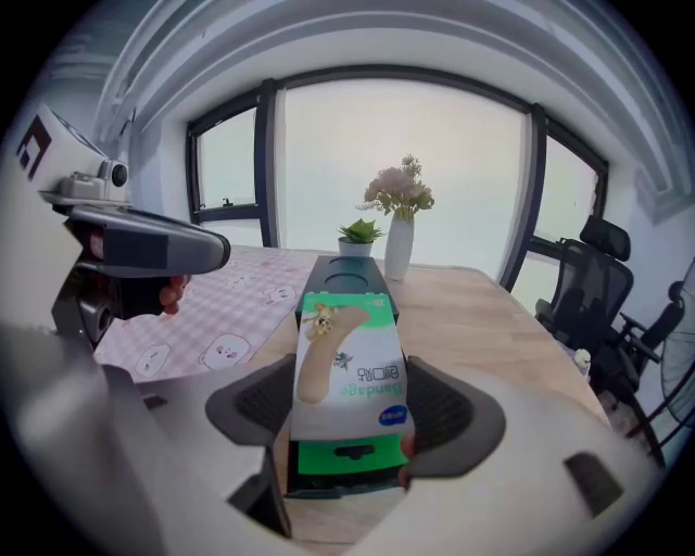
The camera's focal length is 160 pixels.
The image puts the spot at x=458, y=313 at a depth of 34.2 cm.
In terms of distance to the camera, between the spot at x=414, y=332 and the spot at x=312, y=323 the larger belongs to the spot at x=414, y=332.
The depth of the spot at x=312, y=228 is 107.5 cm.
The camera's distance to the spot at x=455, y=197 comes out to 81.4 cm.
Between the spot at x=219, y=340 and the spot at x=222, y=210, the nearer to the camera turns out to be the spot at x=219, y=340.
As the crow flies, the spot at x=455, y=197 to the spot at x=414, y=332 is 92.8 cm.
